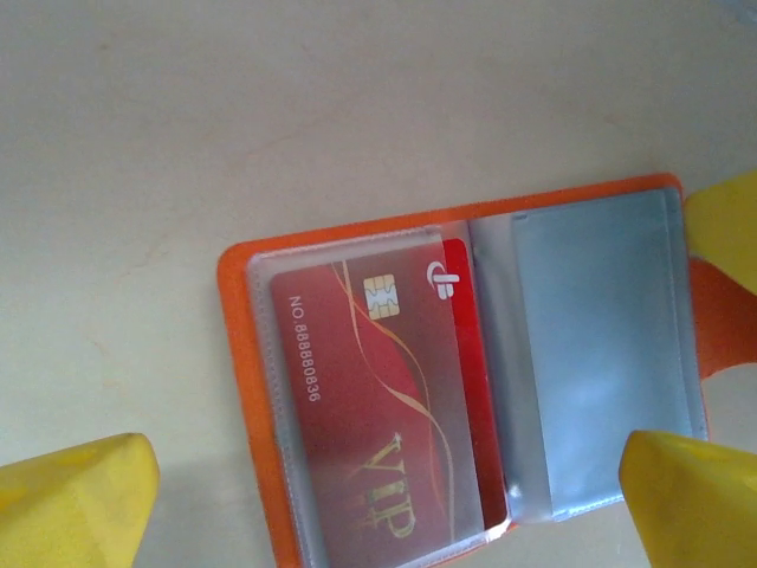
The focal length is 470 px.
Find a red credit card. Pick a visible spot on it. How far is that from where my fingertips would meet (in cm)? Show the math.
Where the fingertips would meet: at (386, 456), depth ≈ 9.4 cm
Red credit card: at (376, 363), depth ≈ 12.4 cm
Forward = object depth - fingertip depth = 12.4 - 9.4 = 3.0 cm
Right of the fingertips ≈ -0.2 cm
Down from the fingertips ≈ -1.4 cm
Straight-line distance = √(forward² + right² + down²) = √(3.0² + (-0.2)² + (-1.4)²) = 3.3 cm
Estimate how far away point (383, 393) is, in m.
0.124
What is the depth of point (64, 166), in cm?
12.2
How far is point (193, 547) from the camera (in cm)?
13.5
